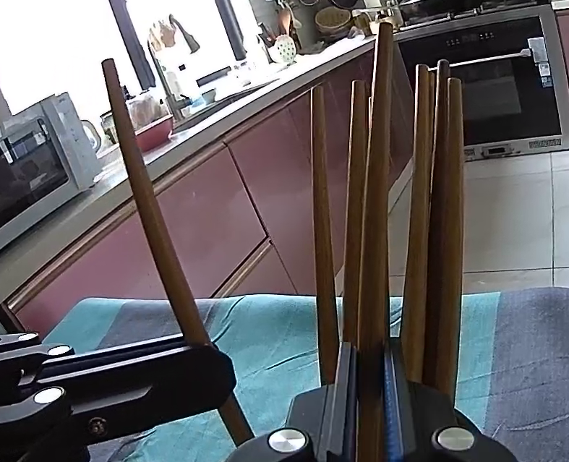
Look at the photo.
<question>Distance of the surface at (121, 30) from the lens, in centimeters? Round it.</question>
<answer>169 centimeters</answer>
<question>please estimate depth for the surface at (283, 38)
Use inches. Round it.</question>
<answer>89 inches</answer>
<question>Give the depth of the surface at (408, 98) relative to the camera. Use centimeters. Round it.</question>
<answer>225 centimeters</answer>
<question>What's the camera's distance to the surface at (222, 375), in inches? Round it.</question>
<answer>4 inches</answer>
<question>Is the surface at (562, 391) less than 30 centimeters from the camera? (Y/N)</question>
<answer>Y</answer>
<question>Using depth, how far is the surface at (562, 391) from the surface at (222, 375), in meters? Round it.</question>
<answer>0.20 meters</answer>
